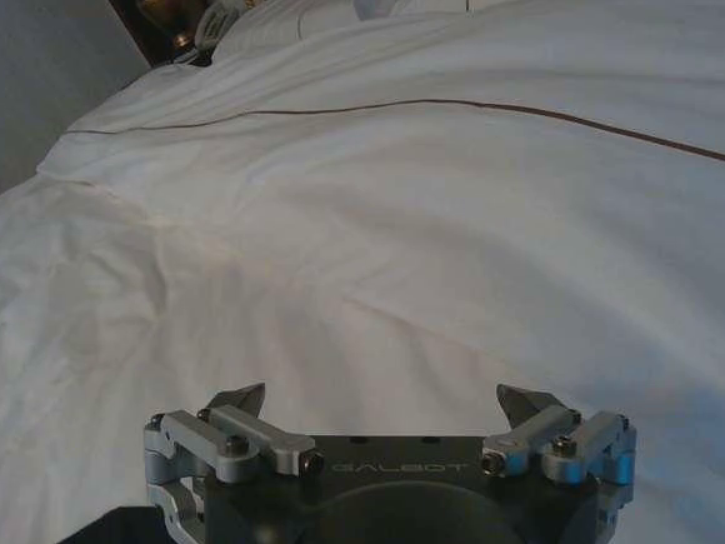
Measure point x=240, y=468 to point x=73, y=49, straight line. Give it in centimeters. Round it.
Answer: About 357 cm.
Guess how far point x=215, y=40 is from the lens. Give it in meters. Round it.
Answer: About 1.84 m.
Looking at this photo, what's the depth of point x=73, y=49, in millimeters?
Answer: About 2932 mm.
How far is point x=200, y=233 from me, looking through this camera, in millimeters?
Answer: About 608 mm.
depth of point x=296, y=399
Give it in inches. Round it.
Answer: About 14 in.
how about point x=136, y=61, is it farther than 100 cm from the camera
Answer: Yep.
